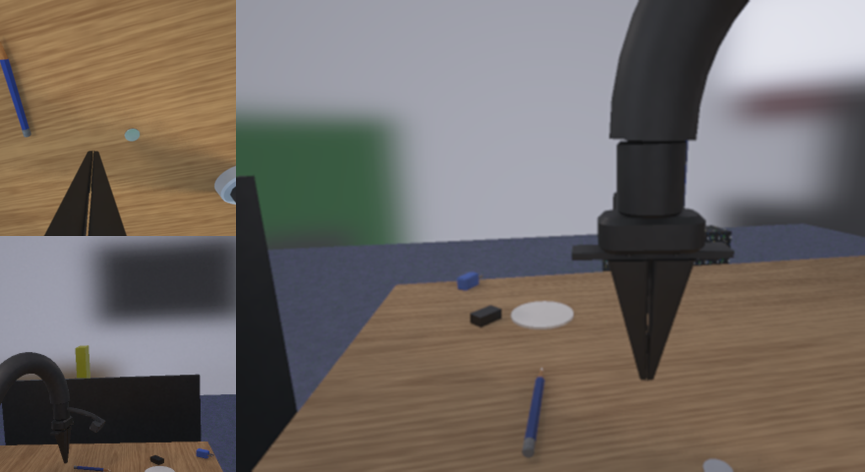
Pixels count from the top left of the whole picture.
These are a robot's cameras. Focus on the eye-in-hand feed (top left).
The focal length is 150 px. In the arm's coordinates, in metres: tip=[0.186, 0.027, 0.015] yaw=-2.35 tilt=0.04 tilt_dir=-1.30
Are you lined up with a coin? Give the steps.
Coin: at (131, 134)
Where the gripper would land: (95, 121)
Offset right in the picture: about 0.055 m
Offset up in the picture: about -0.024 m
Picture right, in the arm's axes = (cos(yaw), sin(yaw)) = (cos(-2.35), sin(-2.35)) = (-0.703, -0.711)
Picture up, in the arm's axes = (-sin(yaw), cos(yaw)) = (0.711, -0.703)
Move = offset right * picture right + offset up * picture up = 0.055 * (-0.703, -0.711) + (-0.024) * (0.711, -0.703) = (-0.056, -0.022) m
Target = tip + move = (0.186, 0.027) + (-0.056, -0.022) = (0.130, 0.005) m
Length of the move = sqrt((-0.056)^2 + (-0.022)^2) = 0.060 m
Lined up (within 0.02 m)? 0.060 >= 0.02, so no
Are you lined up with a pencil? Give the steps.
Pencil: at (13, 89)
Where the gripper would land: (95, 121)
Offset right in the picture: about -0.099 m
Offset up in the picture: about 0.052 m
Picture right, in the arm's axes = (cos(yaw), sin(yaw)) = (cos(-2.35), sin(-2.35)) = (-0.703, -0.711)
Picture up, in the arm's axes = (-sin(yaw), cos(yaw)) = (0.711, -0.703)
Move = offset right * picture right + offset up * picture up = -0.099 * (-0.703, -0.711) + 0.052 * (0.711, -0.703) = (0.107, 0.034) m
Target = tip + move = (0.186, 0.027) + (0.107, 0.034) = (0.293, 0.061) m
Length of the move = sqrt(0.107^2 + 0.034^2) = 0.112 m
Lined up (within 0.02 m)? 0.112 >= 0.02, so no
